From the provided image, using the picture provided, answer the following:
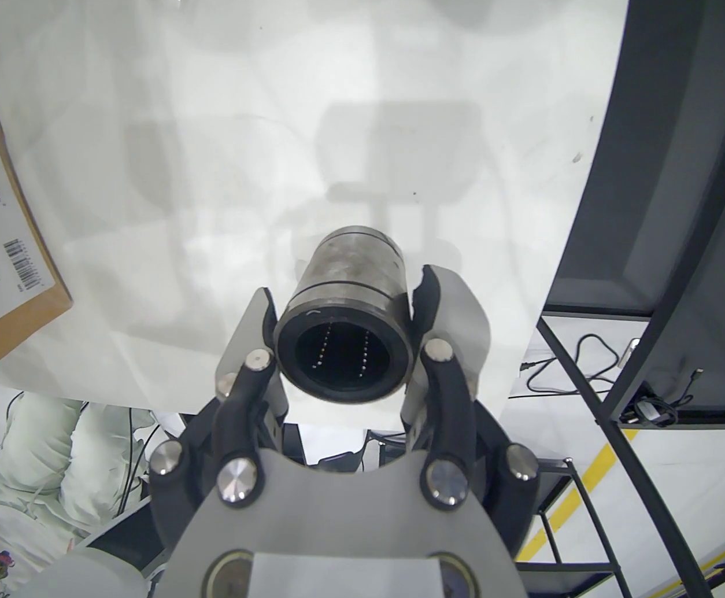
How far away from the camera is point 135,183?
13.8 centimetres

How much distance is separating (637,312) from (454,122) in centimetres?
100.7

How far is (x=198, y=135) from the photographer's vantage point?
0.402 feet

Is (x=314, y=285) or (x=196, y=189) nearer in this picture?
(x=314, y=285)

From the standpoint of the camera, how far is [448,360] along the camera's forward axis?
0.084 m

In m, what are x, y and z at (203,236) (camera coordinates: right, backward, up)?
(-0.091, -0.151, 0.035)

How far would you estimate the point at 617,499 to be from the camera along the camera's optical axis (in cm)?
133.0

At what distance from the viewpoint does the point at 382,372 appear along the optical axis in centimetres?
10.0

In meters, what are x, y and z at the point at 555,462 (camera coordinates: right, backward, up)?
(0.837, -1.173, -0.713)

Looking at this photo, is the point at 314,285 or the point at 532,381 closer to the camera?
the point at 314,285

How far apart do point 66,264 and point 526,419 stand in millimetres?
1334

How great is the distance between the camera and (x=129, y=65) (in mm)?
108

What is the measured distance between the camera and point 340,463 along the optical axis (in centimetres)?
70.0

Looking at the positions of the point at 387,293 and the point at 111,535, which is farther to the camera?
the point at 111,535

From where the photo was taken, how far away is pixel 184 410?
255mm

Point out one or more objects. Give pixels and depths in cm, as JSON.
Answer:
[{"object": "steel linear bearing", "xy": [351, 274], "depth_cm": 9.2}]

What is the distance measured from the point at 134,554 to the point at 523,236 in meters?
0.671

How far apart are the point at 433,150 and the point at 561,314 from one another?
2.797 ft
